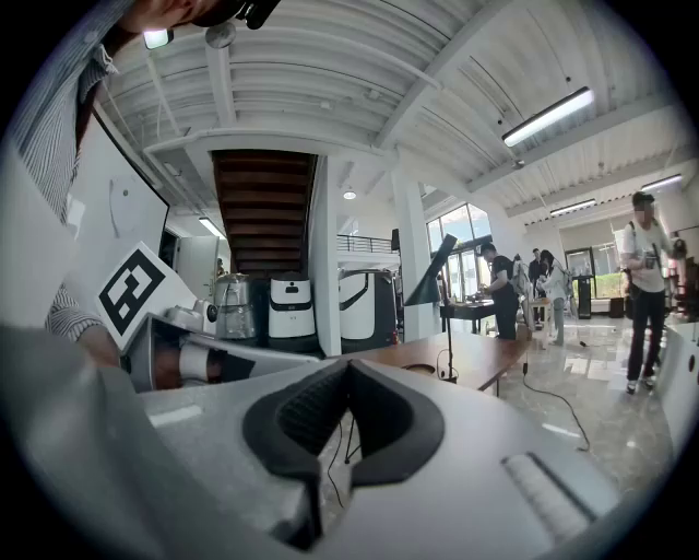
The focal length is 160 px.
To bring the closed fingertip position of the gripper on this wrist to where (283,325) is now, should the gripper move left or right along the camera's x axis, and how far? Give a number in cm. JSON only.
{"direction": "left", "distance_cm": 86.9}

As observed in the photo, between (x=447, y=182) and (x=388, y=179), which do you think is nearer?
(x=447, y=182)

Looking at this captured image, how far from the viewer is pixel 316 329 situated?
2143 millimetres

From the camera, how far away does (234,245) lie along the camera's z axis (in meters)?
2.367

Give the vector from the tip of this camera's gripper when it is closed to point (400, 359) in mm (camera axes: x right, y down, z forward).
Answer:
(247, 351, 659)

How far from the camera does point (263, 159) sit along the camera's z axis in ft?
5.300

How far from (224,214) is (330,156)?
1703 mm

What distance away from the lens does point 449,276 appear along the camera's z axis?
6.936 m

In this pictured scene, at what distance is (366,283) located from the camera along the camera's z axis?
6.378 ft

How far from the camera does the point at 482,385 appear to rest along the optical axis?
0.426 meters

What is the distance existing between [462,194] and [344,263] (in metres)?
5.119

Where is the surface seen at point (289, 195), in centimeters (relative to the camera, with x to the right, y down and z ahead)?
(-89.6, -119.8, 212.5)

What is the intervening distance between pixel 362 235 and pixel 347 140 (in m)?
6.121

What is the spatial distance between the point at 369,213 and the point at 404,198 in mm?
6327

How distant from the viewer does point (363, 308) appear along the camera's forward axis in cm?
189.0

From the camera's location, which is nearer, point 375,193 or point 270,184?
point 270,184

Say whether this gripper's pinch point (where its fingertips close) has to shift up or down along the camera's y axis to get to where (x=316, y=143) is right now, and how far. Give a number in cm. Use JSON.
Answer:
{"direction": "up", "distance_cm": 151.1}

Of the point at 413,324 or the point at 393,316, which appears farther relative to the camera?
the point at 393,316

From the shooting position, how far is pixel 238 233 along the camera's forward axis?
2.226m

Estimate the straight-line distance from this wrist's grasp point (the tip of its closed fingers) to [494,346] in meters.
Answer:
1.082

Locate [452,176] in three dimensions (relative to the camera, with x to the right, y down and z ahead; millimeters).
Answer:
(1676, -1717, 2252)

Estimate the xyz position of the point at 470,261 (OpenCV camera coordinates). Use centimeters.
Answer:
(497.7, -72.4, 610.6)

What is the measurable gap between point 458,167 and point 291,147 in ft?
8.029

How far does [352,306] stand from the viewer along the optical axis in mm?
1907

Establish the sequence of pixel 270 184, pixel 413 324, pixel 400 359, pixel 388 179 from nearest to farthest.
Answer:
pixel 400 359 → pixel 413 324 → pixel 270 184 → pixel 388 179

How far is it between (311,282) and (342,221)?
20.461 feet

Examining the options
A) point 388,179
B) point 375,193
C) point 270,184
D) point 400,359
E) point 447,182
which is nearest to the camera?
point 400,359
